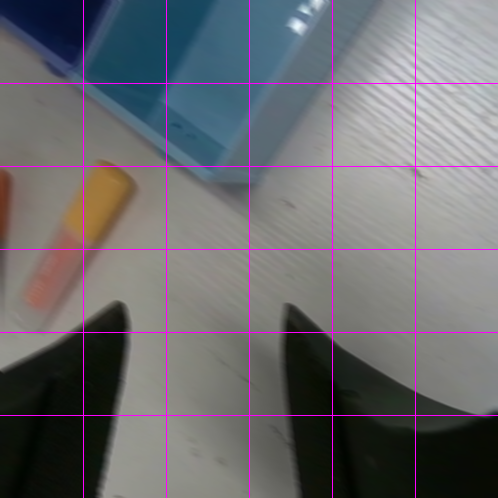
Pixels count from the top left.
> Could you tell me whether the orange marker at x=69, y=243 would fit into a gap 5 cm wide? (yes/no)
yes
